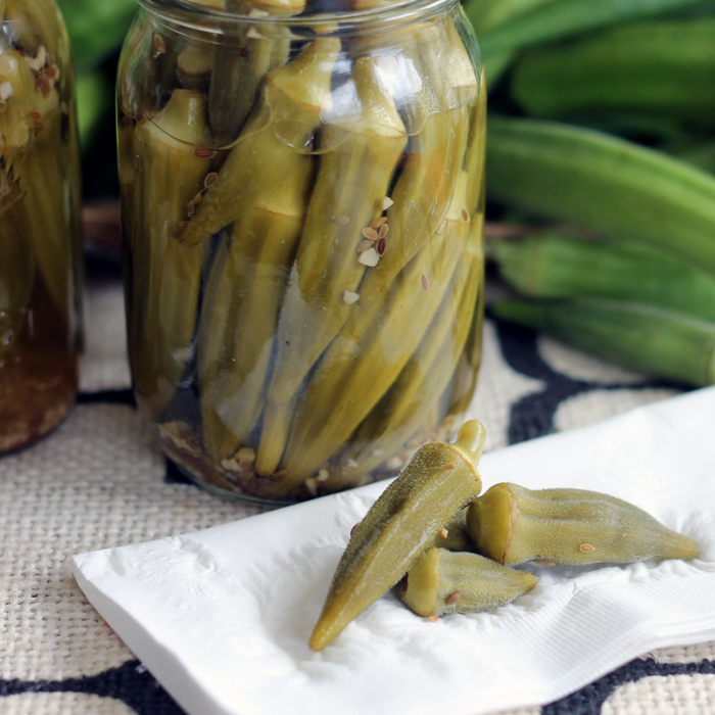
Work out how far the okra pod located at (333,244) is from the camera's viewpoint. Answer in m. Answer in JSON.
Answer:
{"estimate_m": 0.293}
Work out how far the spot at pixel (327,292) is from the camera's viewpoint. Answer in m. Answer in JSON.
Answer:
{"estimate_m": 0.297}
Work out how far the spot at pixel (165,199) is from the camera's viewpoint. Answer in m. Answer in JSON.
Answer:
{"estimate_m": 0.299}
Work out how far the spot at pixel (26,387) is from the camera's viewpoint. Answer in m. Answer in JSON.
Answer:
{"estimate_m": 0.345}
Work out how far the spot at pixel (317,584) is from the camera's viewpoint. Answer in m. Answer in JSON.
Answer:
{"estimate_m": 0.295}
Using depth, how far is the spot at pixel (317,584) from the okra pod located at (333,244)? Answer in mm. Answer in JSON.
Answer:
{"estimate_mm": 75}
